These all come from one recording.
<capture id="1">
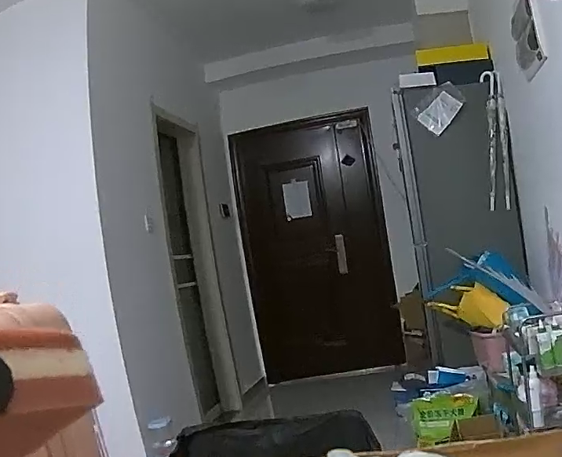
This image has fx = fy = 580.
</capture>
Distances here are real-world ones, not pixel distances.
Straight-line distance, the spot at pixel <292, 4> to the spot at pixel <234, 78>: 108 cm.
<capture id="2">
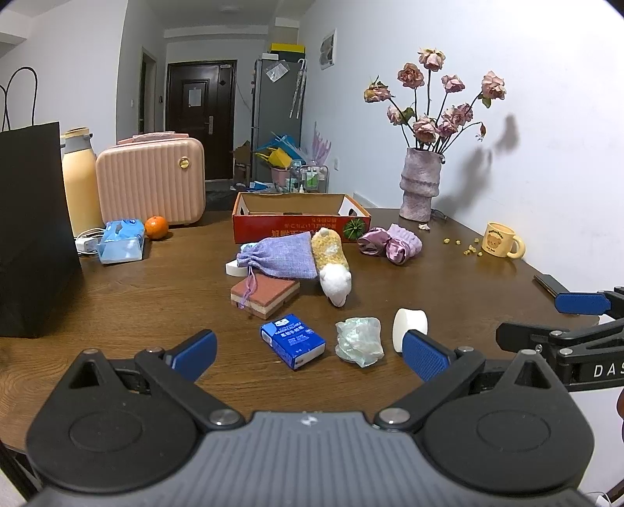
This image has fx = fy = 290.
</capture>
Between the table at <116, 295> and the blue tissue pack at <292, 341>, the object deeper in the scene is the table.
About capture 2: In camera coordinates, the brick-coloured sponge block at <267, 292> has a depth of 44 cm.
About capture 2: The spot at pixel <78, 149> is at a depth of 57 cm.
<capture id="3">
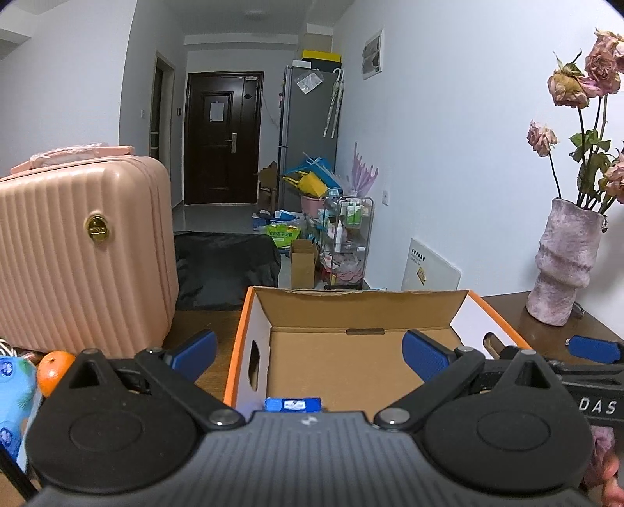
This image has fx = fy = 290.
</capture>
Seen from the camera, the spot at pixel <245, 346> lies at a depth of 27 cm.
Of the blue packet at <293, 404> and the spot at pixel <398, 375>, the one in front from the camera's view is the blue packet at <293, 404>.
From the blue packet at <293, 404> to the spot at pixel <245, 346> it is 7 cm.
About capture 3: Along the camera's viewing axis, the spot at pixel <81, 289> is 24 cm out.
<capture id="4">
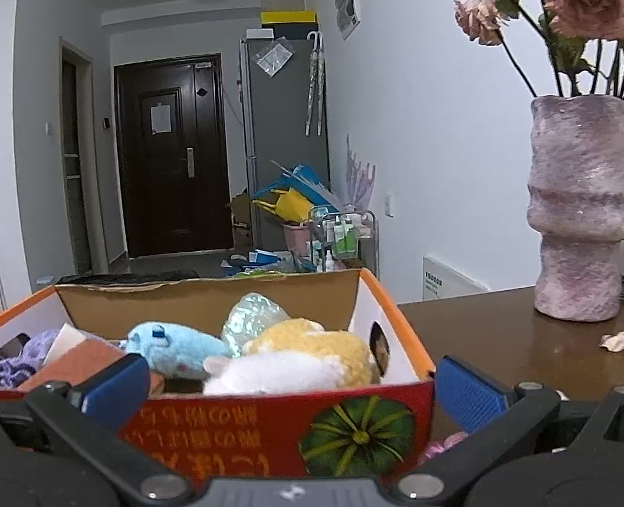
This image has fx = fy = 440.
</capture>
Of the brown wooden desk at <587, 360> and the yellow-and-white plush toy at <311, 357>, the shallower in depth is the yellow-and-white plush toy.
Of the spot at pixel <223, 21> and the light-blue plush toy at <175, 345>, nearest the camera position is the light-blue plush toy at <175, 345>.
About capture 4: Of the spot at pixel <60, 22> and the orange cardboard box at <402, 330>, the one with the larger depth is the spot at pixel <60, 22>.
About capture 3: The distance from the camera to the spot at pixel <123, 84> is 174 cm.
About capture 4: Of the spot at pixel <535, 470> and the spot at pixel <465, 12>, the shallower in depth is the spot at pixel <535, 470>.
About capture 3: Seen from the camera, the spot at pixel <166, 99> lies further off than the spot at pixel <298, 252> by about 100 cm.
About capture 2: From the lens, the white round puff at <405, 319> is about 37 cm away.
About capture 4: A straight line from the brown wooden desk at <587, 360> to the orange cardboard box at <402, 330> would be 21 cm long.
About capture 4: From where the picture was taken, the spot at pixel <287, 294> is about 42 cm away.
